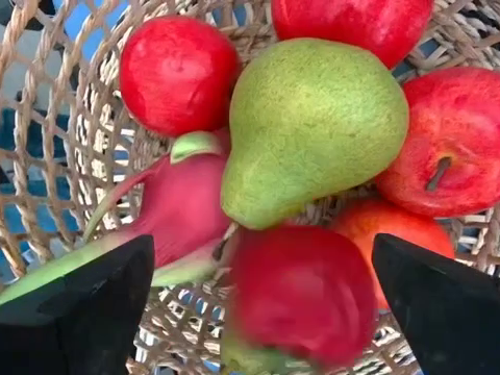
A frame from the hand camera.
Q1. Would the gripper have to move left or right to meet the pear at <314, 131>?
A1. right

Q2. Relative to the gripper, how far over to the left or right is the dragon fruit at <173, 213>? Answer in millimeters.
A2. 41 millimeters to the left

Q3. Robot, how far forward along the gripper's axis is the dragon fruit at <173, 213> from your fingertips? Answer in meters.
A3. about 0.069 meters

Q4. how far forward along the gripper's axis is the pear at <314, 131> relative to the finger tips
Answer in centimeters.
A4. about 3.8 centimeters

